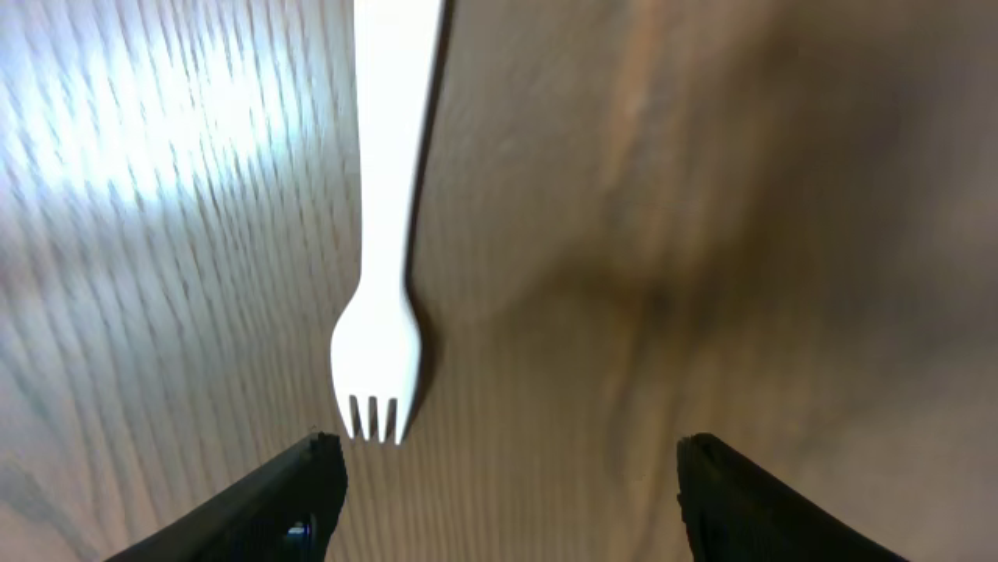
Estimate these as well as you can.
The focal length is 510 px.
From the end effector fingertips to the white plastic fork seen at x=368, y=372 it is 77 mm.
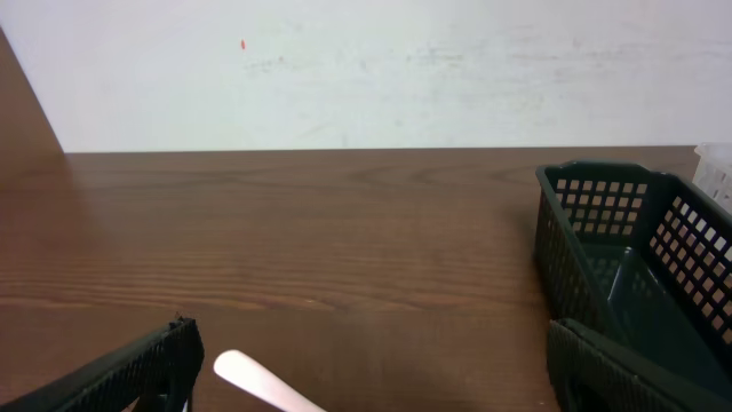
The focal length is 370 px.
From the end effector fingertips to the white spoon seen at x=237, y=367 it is 216 mm.
